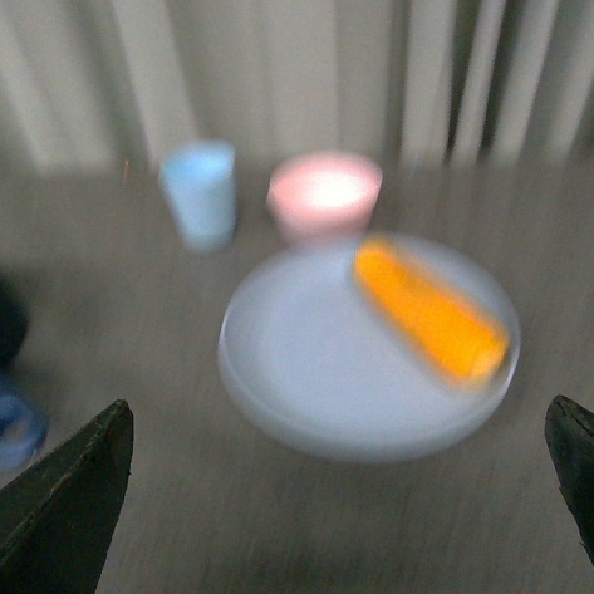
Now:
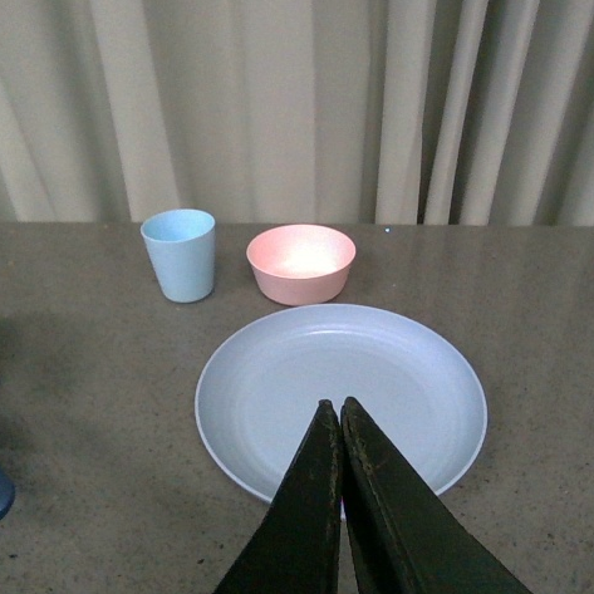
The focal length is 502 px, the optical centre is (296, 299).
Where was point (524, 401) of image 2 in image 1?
[559, 330]
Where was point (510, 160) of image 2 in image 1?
[549, 74]
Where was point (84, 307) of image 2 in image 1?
[109, 248]
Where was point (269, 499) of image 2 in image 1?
[298, 430]
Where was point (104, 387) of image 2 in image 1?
[133, 326]
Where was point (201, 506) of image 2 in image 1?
[232, 438]
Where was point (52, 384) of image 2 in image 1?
[82, 325]
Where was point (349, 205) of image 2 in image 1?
[375, 132]
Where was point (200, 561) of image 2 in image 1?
[231, 485]
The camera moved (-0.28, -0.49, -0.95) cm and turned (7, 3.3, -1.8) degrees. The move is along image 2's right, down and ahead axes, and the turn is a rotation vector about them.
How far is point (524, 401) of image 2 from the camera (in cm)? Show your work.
Match in image 1: (559, 330)
Lens distortion: small
Corrected for the turn = (559, 330) rotated by (-7, -3.3, 1.8) degrees = (525, 398)
Disparity in y = 398 − 401 = -3 px, too small to triangulate
Depth ≈ 42.0 cm
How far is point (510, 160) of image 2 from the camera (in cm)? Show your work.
Match in image 1: (549, 74)
Lens distortion: small
Corrected for the turn = (549, 74) rotated by (-7, -3.3, 1.8) degrees = (509, 156)
Disparity in y = 156 − 160 = -4 px, too small to triangulate
Depth ≈ 66.1 cm
